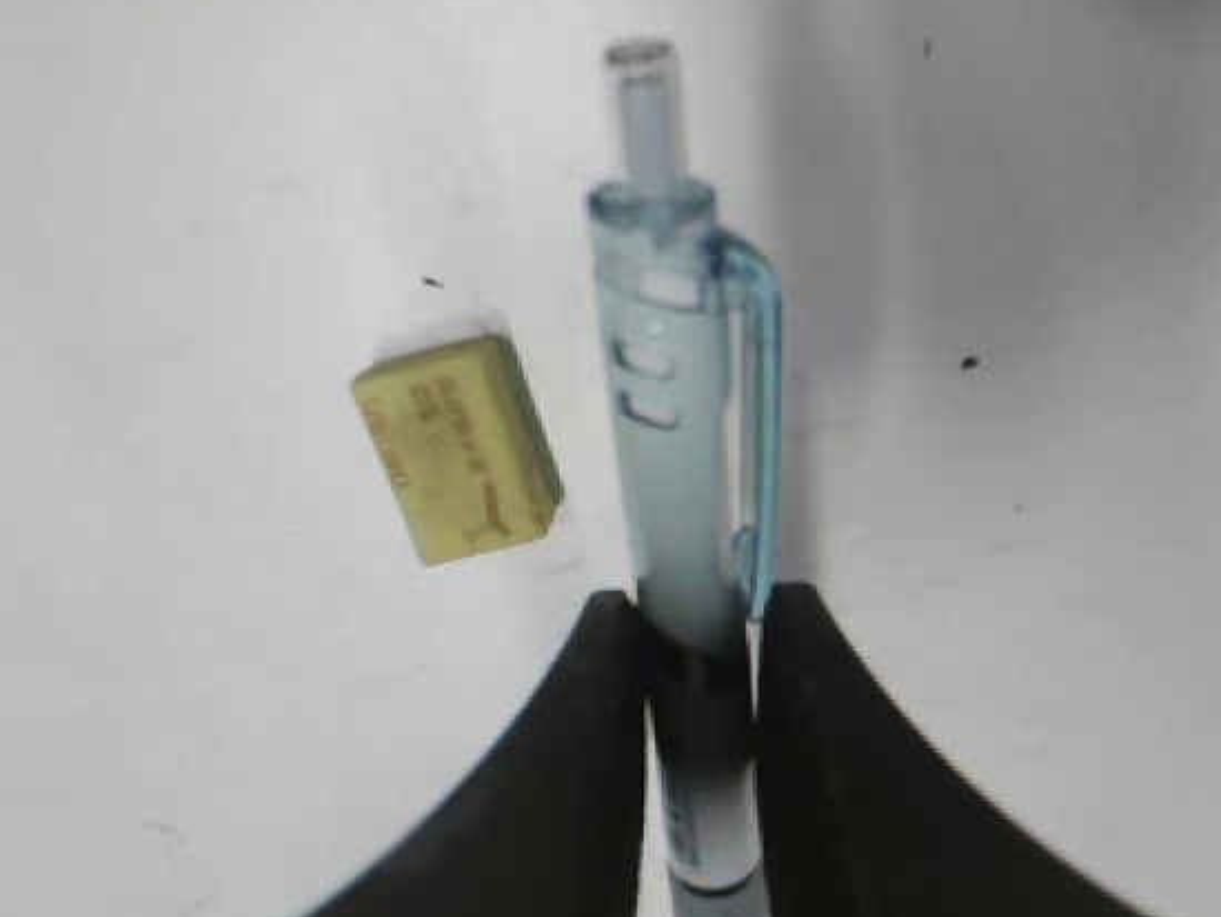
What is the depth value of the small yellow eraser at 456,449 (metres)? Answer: about 0.170 metres
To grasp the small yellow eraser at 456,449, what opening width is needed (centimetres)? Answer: about 2.6 centimetres
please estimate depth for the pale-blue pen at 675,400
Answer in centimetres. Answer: about 9.9 centimetres
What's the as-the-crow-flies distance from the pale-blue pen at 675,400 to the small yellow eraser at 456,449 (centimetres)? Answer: about 8.0 centimetres
